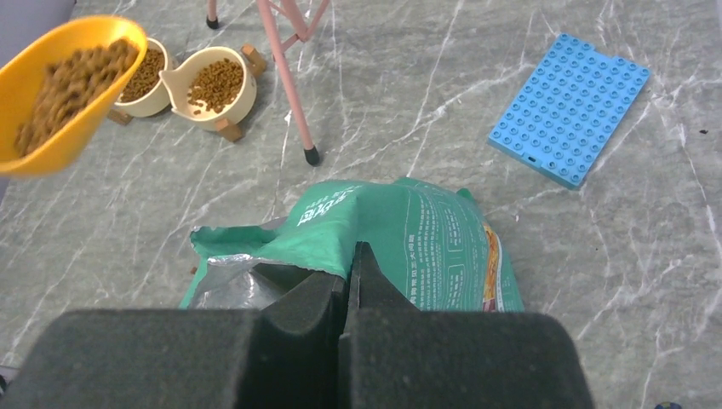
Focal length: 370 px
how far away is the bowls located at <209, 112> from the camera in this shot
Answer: Roughly 0.576 m
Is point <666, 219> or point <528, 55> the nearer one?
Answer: Point <666, 219>
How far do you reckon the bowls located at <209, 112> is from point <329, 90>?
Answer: Roughly 0.191 m
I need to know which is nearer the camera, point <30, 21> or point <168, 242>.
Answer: Point <168, 242>
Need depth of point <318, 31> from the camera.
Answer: Roughly 0.614 m
